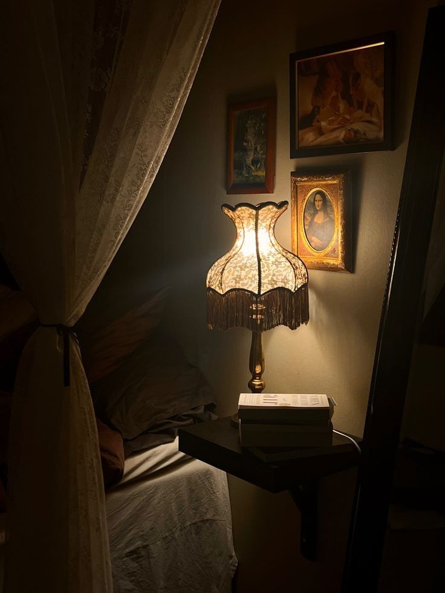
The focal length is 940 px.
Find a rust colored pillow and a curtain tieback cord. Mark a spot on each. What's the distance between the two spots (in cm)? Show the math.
Rust colored pillow: pixel (117, 337), depth ≈ 243.5 cm
Curtain tieback cord: pixel (66, 346), depth ≈ 194.3 cm
Difference across the image ≈ 5.1 cm
Depth difference = 243.5 − 194.3 = 49.2 cm
Total distance = √(difference across the image² + depth difference²) = √(5.1² + 49.2²) = 49.5 cm
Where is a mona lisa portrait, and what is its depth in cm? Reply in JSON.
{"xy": [321, 220], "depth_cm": 222.1}
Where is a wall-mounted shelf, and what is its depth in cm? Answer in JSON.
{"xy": [272, 474], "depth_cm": 197.3}
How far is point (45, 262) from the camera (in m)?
1.88
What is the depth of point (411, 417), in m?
1.87
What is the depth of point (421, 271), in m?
1.90
